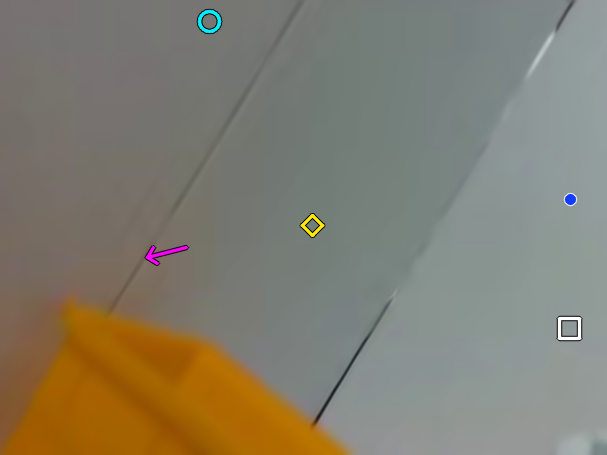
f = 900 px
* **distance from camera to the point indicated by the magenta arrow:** 22.4 in
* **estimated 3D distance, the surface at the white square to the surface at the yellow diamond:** 11.4 in
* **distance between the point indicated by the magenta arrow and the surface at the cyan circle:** 6.1 in
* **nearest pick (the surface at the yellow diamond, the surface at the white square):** The surface at the yellow diamond
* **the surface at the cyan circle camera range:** 20.0 in
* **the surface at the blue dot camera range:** 34.0 in
